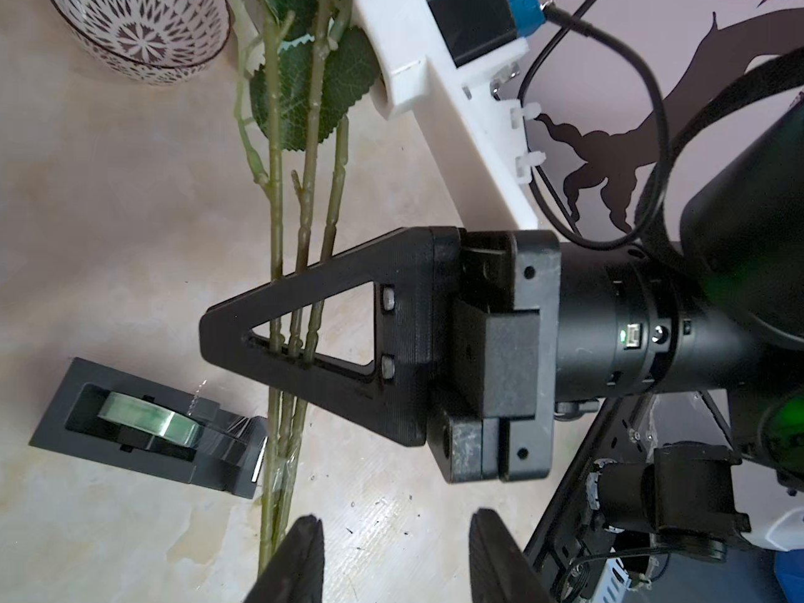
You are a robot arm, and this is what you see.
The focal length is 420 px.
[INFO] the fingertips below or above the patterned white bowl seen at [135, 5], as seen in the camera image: below
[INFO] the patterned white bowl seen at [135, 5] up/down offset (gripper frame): 5.3 inches up
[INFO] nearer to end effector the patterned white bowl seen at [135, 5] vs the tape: the tape
